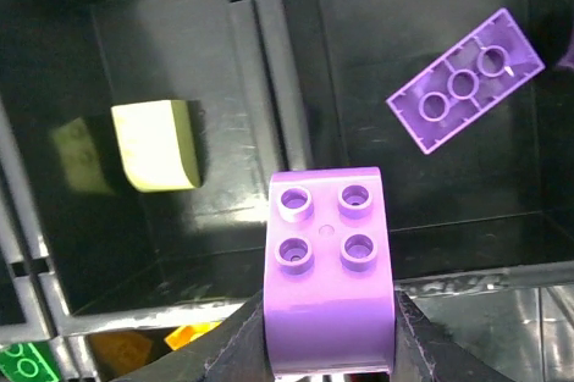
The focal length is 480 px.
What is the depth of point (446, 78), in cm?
21.8
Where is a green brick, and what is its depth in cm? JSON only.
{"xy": [28, 365], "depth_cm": 29.8}
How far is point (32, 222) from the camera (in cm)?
20.1
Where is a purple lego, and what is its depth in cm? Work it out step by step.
Pixel: (492, 61)
Edges: (405, 126), (524, 37)
Size in the image = √((524 - 405)² + (126 - 37)²) = 149 px
Physical size ≈ 6.3 cm
Depth = focal length × physical size / size in the image = 480 × 6.3 / 149 = 20.3 cm
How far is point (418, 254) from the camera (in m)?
0.219
